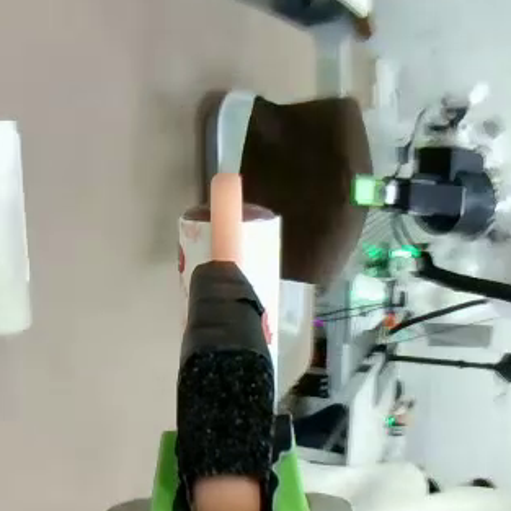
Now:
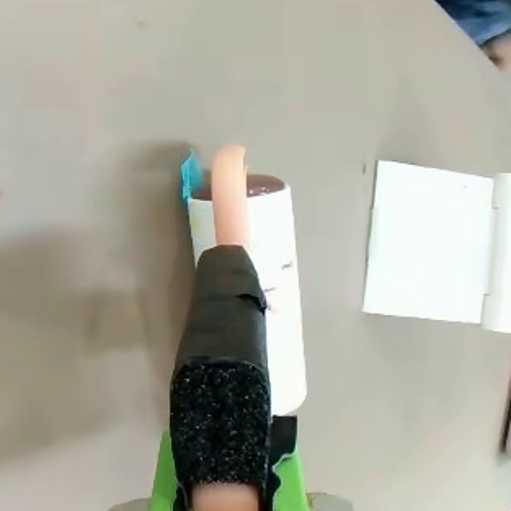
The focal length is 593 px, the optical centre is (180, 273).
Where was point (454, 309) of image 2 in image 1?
out of view
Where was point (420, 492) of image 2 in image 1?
[54, 469]
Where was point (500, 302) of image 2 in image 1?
out of view
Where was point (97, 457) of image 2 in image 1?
out of view
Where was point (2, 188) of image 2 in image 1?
out of view
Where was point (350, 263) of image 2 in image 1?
out of view
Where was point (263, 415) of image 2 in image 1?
on the gripper
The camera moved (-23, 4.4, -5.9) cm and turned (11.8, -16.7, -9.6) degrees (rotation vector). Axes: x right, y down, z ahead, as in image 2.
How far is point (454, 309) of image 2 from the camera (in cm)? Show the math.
In image 1: out of view, so can't triangulate
Depth ≈ 37.2 cm
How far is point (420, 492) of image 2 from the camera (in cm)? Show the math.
In image 1: (54, 469)
Lens distortion: too large to triangulate
Depth ≈ 49.8 cm
